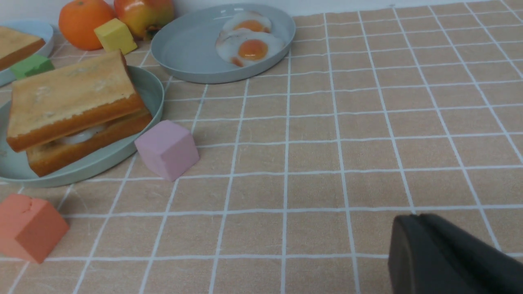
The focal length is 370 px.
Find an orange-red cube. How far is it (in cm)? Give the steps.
Pixel: (33, 225)
Endpoints: (24, 259), (38, 199)
Apparent size = √((38 − 24)² + (259 − 199)²) = 62 px
Real size ≈ 4.5 cm
Distance from the camera = focal length × real size / apparent size = 370 × 4.5 / 62 = 26.9 cm
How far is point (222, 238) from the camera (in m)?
0.277
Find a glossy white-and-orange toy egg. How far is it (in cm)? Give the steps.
Pixel: (246, 47)
Endpoints: (219, 56), (274, 35)
Apparent size = √((274 − 219)² + (56 − 35)²) = 59 px
Real size ≈ 7.6 cm
Distance from the camera = focal length × real size / apparent size = 370 × 7.6 / 59 = 47.7 cm
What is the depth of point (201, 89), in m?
0.433
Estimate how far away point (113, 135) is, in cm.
36.5
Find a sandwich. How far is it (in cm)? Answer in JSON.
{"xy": [79, 109], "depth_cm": 33.6}
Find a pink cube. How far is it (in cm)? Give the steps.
Pixel: (166, 146)
Endpoints: (152, 127), (185, 171)
Apparent size = √((185 − 152)² + (171 − 127)²) = 55 px
Real size ≈ 4.8 cm
Distance from the camera = focal length × real size / apparent size = 370 × 4.8 / 55 = 32.3 cm
